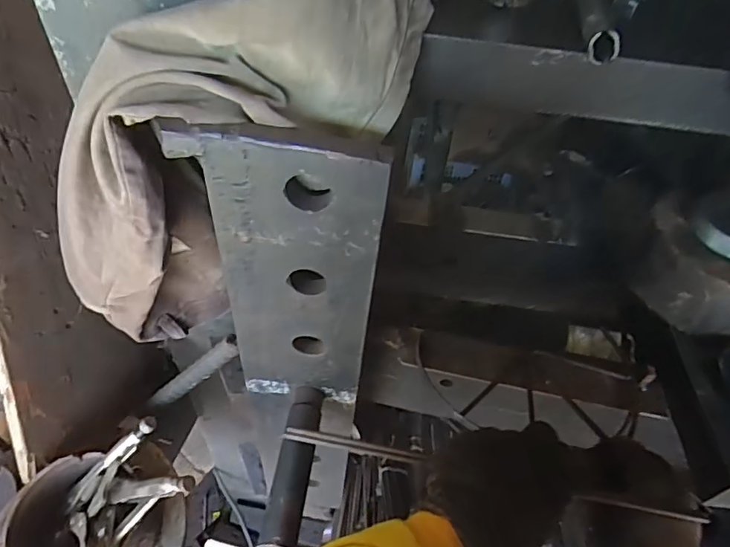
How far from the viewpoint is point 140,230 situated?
0.356 m

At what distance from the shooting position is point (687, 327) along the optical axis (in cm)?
51.9

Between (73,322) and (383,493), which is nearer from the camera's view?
(73,322)

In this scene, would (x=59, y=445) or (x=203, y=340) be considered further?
(x=203, y=340)

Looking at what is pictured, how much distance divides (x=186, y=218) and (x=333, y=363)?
19.3 cm

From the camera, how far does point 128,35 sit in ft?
1.029

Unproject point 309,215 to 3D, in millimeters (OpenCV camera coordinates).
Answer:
(-39, -41, 358)

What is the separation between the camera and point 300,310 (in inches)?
17.37

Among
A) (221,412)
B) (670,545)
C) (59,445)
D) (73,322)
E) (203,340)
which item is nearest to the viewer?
(670,545)

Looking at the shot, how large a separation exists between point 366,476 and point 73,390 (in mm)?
588

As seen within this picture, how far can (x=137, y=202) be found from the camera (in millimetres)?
340

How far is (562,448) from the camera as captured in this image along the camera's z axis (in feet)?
1.449

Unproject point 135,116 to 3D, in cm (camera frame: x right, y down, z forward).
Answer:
(-13.8, -9.5, 30.6)

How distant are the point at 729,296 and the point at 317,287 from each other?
38.7 cm

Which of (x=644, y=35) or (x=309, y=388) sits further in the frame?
(x=309, y=388)

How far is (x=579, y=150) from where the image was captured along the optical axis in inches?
65.23

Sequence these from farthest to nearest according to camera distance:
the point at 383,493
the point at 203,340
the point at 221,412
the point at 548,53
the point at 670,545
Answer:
the point at 383,493 > the point at 221,412 > the point at 203,340 > the point at 670,545 > the point at 548,53

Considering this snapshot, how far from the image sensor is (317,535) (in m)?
1.101

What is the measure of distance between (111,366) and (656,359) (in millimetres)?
624

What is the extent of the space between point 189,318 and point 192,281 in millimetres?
61

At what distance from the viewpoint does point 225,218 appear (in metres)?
0.373

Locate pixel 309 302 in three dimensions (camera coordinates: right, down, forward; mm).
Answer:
(-47, 24, 432)

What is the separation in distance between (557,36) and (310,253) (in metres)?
0.247
